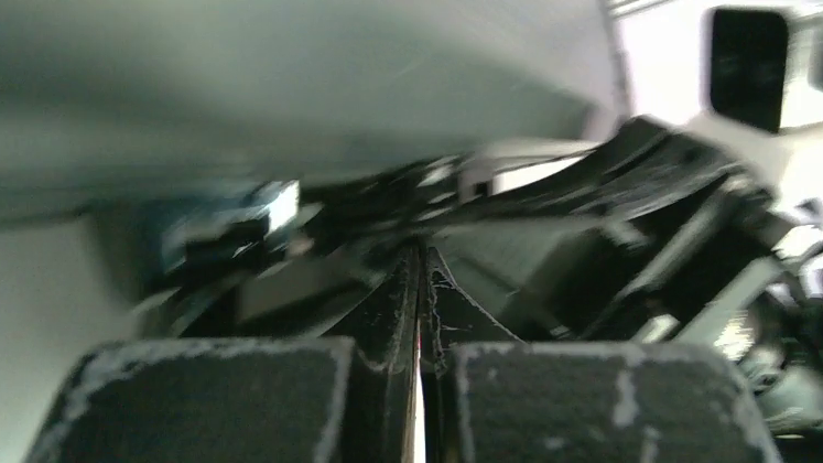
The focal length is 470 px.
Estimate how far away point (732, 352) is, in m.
0.166
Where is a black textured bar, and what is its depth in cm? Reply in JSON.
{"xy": [612, 402], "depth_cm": 3.1}
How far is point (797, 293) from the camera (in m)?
0.180
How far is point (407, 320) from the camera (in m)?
0.087
